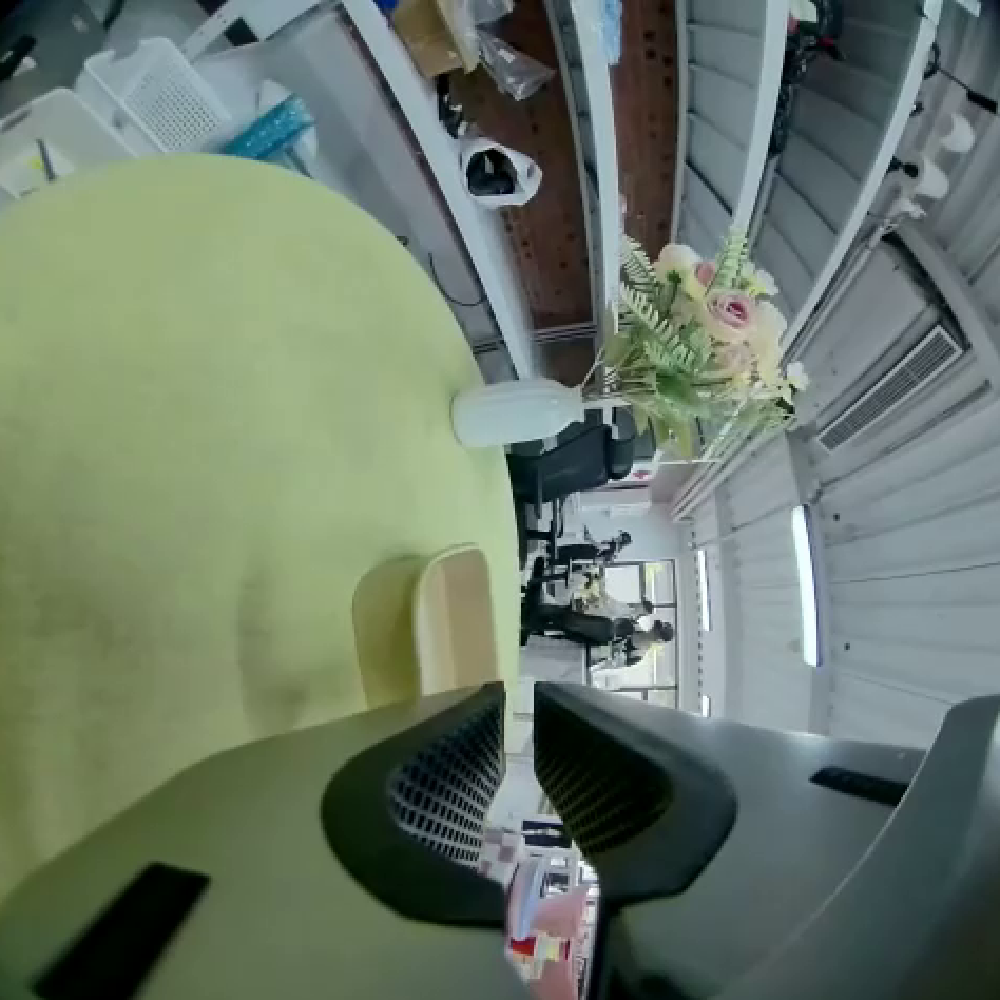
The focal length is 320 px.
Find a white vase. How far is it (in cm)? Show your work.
Position in the image: (524, 410)
Endpoints: (513, 383), (522, 439)
Size in pixels = sqrt((522 - 513)^2 + (439 - 383)^2) = 57 px
Physical size ≈ 5.6 cm
Depth = focal length * physical size / size in pixels = 320 * 5.6 / 57 = 31.4 cm
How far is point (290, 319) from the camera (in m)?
0.124
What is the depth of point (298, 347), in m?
0.132
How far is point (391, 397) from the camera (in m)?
0.214
